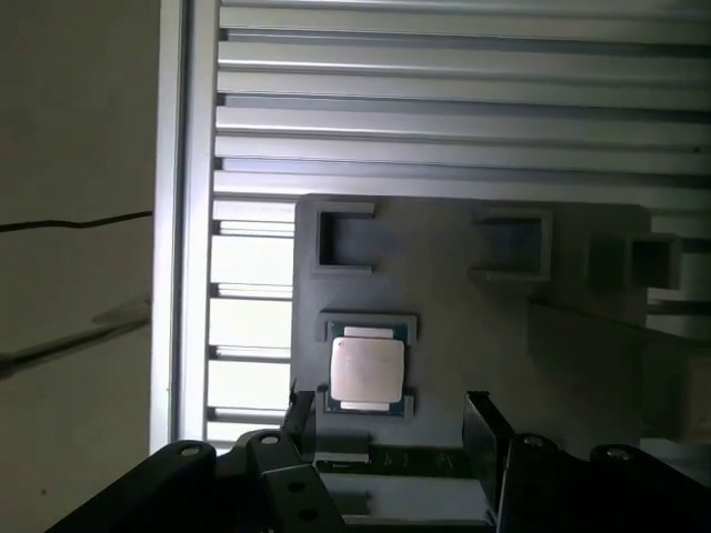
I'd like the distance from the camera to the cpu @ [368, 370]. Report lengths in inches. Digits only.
10.0
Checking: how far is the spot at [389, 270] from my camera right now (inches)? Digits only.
10.5
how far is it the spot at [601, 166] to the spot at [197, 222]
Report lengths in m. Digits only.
0.255
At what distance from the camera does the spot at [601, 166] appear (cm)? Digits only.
27.1
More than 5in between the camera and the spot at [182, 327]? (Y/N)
Y
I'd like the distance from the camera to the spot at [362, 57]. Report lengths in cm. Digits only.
27.1
